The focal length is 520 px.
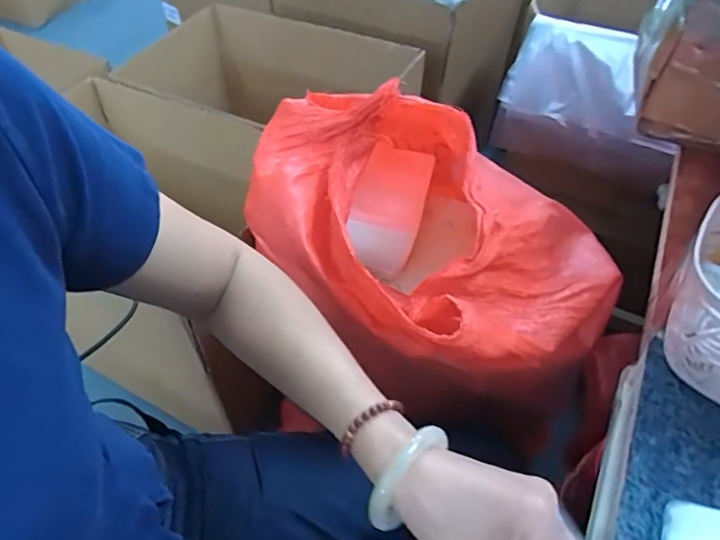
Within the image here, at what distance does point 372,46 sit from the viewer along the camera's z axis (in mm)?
1079

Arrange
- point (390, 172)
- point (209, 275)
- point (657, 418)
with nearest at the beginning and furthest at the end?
point (209, 275)
point (657, 418)
point (390, 172)

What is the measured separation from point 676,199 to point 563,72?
0.530 m

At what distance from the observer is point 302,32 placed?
3.718 ft

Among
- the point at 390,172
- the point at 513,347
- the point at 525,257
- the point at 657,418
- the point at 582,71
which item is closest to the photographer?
the point at 657,418

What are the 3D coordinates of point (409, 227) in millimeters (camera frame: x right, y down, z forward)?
(59, -52, 644)

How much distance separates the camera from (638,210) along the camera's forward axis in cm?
116.9

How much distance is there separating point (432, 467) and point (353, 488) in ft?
0.849

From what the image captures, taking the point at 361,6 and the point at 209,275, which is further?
the point at 361,6

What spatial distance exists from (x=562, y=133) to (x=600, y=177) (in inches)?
5.28

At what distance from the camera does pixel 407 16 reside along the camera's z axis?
1141mm

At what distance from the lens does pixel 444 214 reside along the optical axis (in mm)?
731

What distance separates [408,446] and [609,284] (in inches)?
14.05

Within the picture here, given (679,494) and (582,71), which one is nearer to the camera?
(679,494)

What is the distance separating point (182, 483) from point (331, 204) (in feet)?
1.030

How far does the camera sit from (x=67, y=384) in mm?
233

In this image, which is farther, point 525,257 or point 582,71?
point 582,71

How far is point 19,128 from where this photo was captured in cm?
21.1

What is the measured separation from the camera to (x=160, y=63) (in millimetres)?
1177

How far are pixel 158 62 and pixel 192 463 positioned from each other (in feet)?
3.237

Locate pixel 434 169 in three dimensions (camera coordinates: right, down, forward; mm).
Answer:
(108, -148, 780)

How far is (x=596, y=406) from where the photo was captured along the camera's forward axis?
960mm

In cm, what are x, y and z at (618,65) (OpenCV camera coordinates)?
(47.4, -37.9, 101.0)
